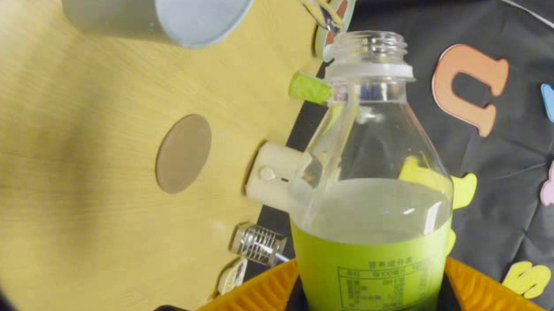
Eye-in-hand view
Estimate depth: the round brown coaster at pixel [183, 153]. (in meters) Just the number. 0.31
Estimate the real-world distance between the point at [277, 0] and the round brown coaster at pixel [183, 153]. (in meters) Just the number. 0.26
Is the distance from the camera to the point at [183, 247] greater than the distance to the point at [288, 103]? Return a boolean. false
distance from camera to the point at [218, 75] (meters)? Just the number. 0.32
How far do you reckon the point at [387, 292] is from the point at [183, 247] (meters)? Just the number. 0.37
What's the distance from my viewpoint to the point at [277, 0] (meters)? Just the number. 0.34
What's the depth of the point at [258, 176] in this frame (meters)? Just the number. 0.54
